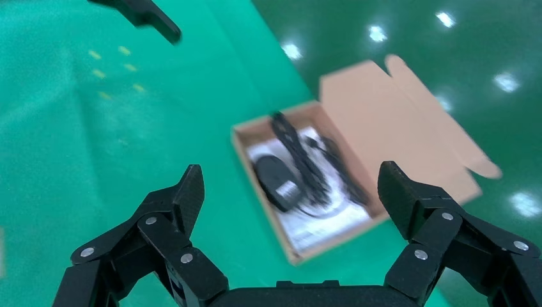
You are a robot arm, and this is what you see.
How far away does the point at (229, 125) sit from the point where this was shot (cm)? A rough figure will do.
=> Roughly 55 centimetres.
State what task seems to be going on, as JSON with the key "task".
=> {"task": "packing or unpacking a cardboard box of electronic accessories"}
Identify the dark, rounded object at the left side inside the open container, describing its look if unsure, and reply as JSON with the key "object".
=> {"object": "black rounded device with a light label, resembling a computer mouse or power adapter"}
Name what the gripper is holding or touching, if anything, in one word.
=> Nothing
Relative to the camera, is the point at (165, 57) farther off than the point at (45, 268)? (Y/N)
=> Y
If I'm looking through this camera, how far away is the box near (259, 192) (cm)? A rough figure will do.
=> Roughly 48 centimetres from the viewpoint.
